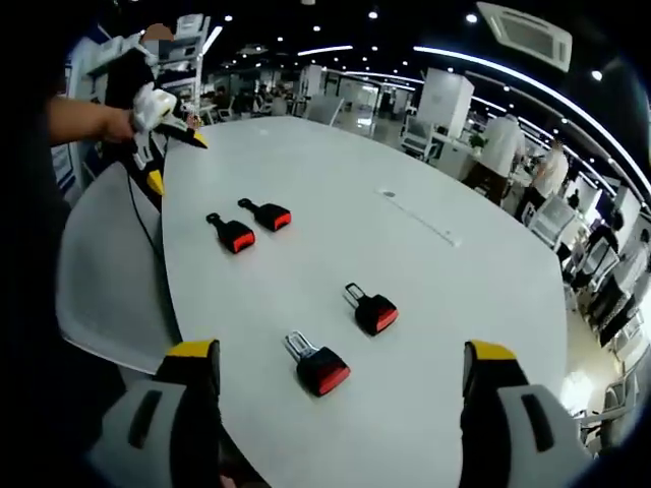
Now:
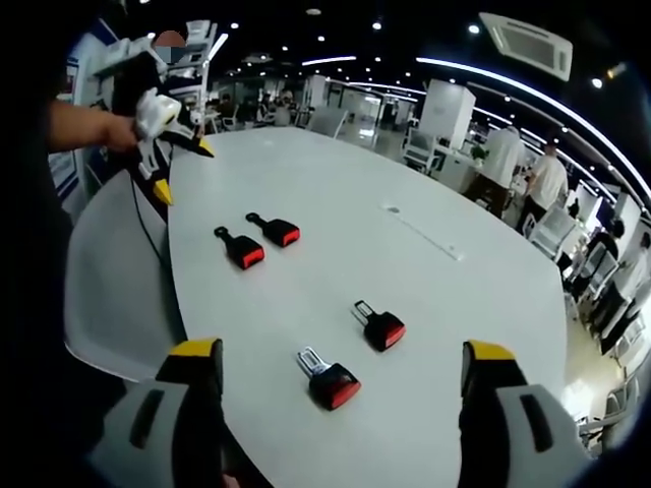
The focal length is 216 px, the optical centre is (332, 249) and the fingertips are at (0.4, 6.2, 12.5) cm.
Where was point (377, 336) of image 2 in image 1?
[369, 319]
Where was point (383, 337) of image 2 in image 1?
[375, 320]
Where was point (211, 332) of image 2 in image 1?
[206, 329]
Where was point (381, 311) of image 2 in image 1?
[373, 294]
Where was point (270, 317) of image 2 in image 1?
[259, 301]
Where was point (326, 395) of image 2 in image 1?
[314, 380]
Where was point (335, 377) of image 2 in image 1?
[323, 361]
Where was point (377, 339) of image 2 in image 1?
[369, 322]
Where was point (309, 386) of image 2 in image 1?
[297, 371]
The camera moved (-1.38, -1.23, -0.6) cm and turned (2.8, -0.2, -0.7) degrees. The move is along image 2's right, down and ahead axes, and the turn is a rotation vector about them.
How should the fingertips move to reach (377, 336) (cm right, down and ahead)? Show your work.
In image 1: (369, 319)
Lens distortion: small
Without the rotation = (369, 319) rotated by (-2.8, 0.2, 0.7) degrees = (369, 331)
Parallax in x = 369 − 377 = -8 px, too small to triangulate
Depth by eye ≈ 27.3 cm
Right of the camera ≈ 6.1 cm
Down from the camera ≈ 11.9 cm
From the fingertips = (right, down, depth) − fingertips = (6.1, 11.9, 27.3) − (0.4, 6.2, 12.5) = (5.7, 5.7, 14.8) cm
Between the fingers? no
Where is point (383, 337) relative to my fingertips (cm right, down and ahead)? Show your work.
In image 1: (375, 320)
Lens distortion: small
Without the rotation = (375, 320) rotated by (-2.8, 0.2, 0.7) degrees = (376, 332)
Parallax in x = 376 − 383 = -7 px, too small to triangulate
Depth by eye ≈ 26.8 cm
Right of the camera ≈ 6.9 cm
Down from the camera ≈ 11.9 cm
From the fingertips = (right, down, depth) − fingertips = (6.9, 11.9, 26.8) − (0.4, 6.2, 12.5) = (6.5, 5.7, 14.3) cm
Between the fingers? no
